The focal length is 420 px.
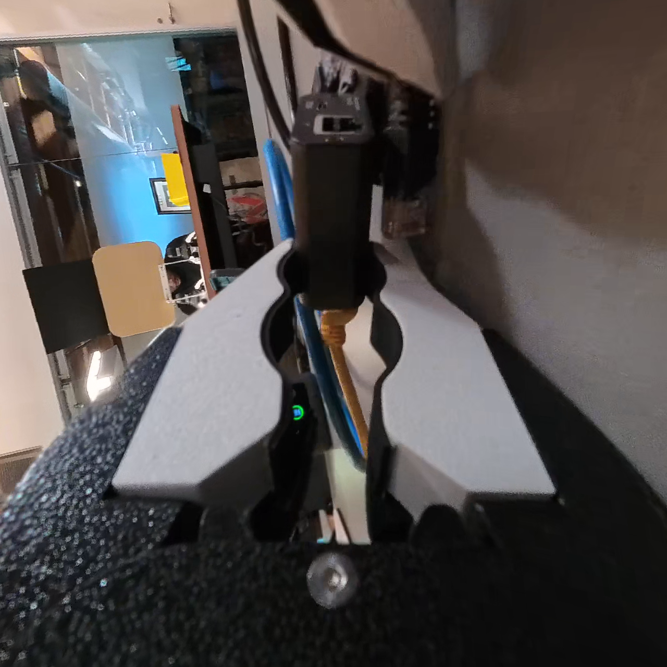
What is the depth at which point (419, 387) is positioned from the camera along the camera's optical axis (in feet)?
0.265

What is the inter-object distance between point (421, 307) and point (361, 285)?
0.028 meters

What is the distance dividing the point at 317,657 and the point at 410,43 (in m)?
0.090

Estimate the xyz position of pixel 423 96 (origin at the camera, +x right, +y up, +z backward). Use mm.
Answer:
(22, 59, -97)

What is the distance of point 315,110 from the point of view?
10.7 centimetres

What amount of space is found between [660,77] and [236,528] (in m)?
0.081

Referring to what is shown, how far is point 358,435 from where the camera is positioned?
7.04 inches

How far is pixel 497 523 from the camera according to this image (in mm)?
62

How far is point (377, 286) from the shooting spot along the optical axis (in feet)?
0.372

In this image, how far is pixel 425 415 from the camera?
2.99 inches

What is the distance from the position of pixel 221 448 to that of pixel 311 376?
343 mm

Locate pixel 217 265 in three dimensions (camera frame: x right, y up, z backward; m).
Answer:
(-0.467, 0.287, -1.654)

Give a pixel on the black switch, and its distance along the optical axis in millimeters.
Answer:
[331,188], 100 millimeters

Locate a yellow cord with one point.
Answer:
[340, 334]

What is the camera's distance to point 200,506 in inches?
2.57

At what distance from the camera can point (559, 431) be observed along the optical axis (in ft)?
0.242
